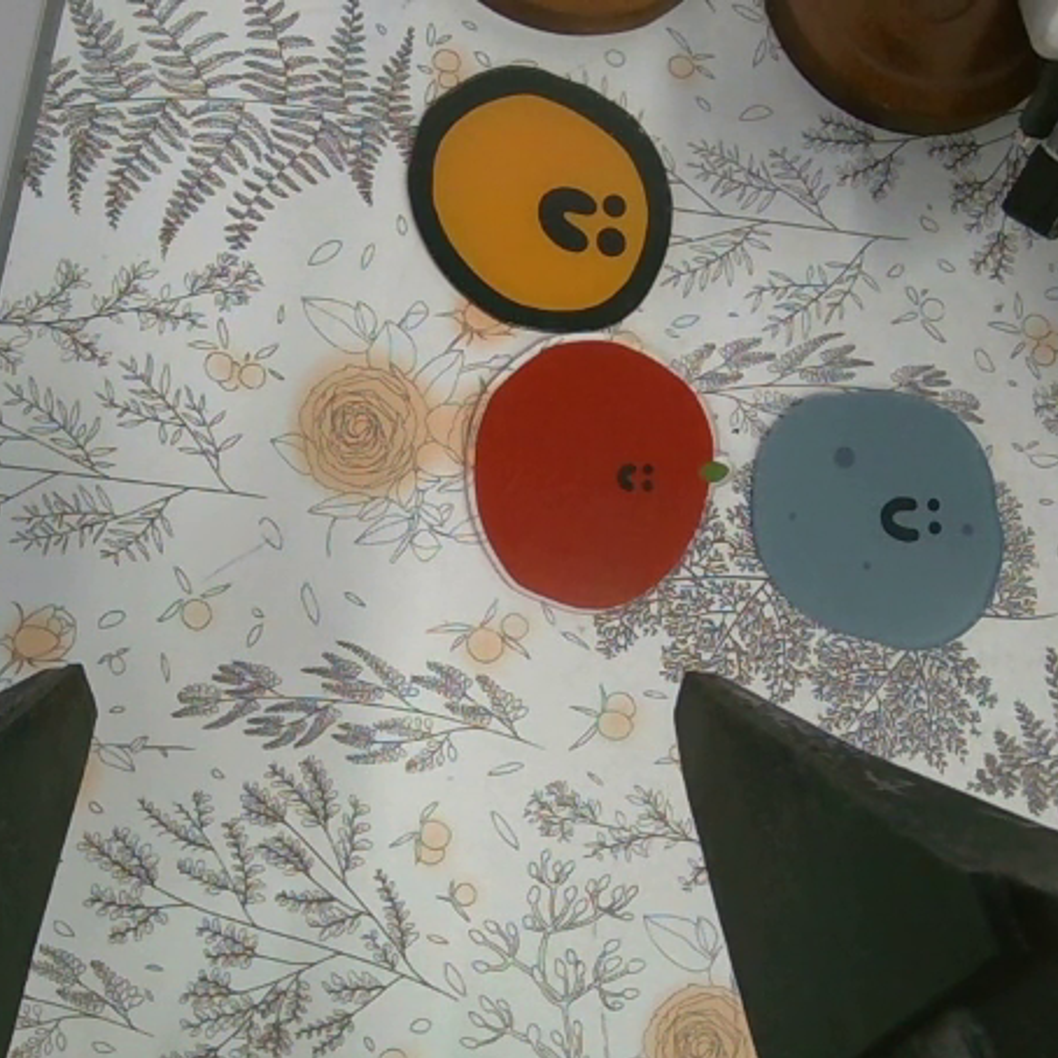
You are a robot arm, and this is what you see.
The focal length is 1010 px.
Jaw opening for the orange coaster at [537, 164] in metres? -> 0.087 metres
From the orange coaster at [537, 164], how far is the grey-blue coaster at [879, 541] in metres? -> 0.166 metres
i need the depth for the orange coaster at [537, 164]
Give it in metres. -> 0.324 metres
